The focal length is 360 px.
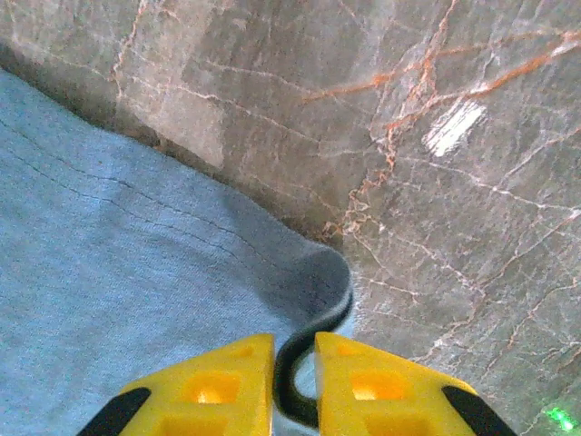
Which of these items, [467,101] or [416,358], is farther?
[416,358]

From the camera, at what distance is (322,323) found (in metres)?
0.095

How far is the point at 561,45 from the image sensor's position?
7.6cm

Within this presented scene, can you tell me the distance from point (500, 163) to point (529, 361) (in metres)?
0.075

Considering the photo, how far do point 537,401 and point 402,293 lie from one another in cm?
7.4

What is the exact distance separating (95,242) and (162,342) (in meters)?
0.040

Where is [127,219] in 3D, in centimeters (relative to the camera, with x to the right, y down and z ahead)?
(-4.5, 0.1, 9.5)

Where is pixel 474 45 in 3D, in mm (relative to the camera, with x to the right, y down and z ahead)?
(39, -37, 77)

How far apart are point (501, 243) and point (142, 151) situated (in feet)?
0.328

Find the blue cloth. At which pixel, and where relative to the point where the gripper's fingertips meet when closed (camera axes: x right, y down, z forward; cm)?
[110,272], offset (-5.5, -1.8, 1.1)

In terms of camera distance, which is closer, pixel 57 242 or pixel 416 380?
pixel 416 380

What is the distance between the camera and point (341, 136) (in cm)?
8.7

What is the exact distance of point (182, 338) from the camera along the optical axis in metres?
0.114

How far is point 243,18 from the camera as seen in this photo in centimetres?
7.6

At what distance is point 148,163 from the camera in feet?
0.291

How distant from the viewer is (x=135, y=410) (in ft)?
0.189

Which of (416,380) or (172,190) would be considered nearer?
(416,380)

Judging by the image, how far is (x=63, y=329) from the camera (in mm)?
117
